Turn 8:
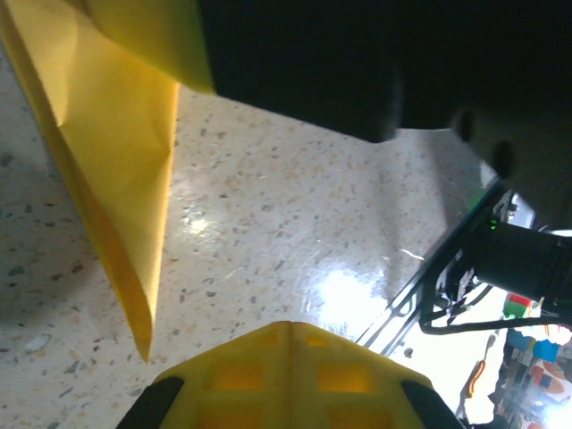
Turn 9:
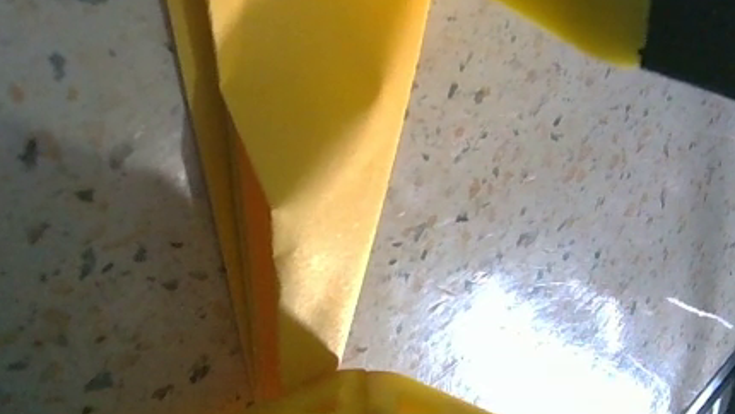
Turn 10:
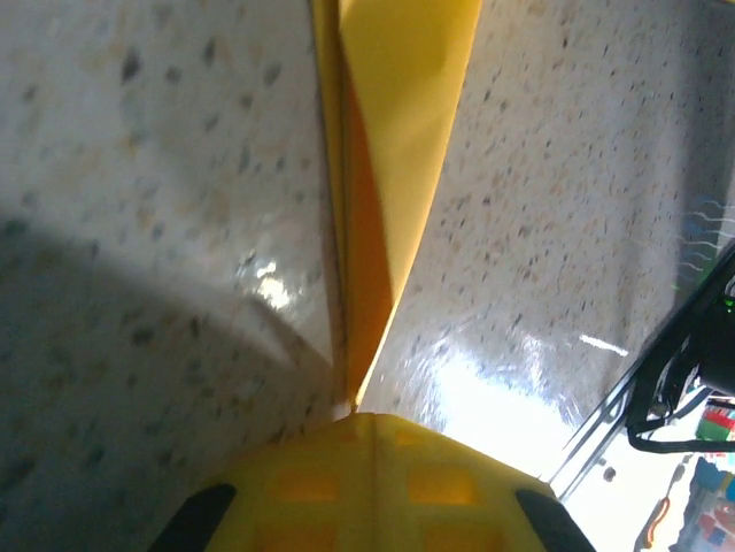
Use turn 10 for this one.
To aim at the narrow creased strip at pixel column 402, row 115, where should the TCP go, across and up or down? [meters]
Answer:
right: 0.004 and up: 0.063
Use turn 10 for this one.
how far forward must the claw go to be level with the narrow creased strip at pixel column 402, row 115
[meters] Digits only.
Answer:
0.006
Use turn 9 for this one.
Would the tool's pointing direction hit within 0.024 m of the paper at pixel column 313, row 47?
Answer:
Nope
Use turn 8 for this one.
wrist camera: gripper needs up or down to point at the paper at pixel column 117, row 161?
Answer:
up
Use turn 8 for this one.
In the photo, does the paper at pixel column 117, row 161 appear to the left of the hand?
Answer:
Yep
